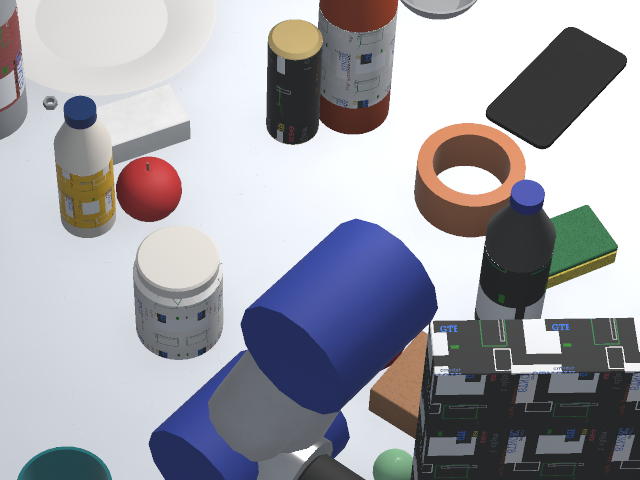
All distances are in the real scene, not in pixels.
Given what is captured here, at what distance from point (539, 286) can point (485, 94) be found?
0.318 metres

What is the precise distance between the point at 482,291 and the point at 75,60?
51.8cm

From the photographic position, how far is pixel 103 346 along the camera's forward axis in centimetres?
208.7

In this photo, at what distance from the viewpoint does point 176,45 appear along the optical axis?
230.9cm

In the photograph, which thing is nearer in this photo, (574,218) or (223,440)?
(223,440)

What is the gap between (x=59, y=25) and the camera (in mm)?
2331

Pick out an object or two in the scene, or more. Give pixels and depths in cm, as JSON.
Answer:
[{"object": "box", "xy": [144, 123], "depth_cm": 221.8}, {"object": "bottle", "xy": [516, 257], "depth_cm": 200.1}]

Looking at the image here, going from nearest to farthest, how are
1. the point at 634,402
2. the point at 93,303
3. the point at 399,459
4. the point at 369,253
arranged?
the point at 369,253
the point at 634,402
the point at 399,459
the point at 93,303

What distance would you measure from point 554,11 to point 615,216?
0.280 m

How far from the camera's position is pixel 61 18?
2.337 m

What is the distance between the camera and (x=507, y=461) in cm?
185.6

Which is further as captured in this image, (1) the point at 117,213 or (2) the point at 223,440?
(1) the point at 117,213

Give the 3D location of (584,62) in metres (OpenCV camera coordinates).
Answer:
(0.274, -0.184, 2.317)

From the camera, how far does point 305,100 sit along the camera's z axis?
2192mm

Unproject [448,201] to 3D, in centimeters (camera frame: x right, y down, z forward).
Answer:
(12.3, -3.7, 214.6)

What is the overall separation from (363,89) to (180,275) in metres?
0.317

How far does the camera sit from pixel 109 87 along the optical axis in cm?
226.5

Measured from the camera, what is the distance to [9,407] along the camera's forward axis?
2042mm
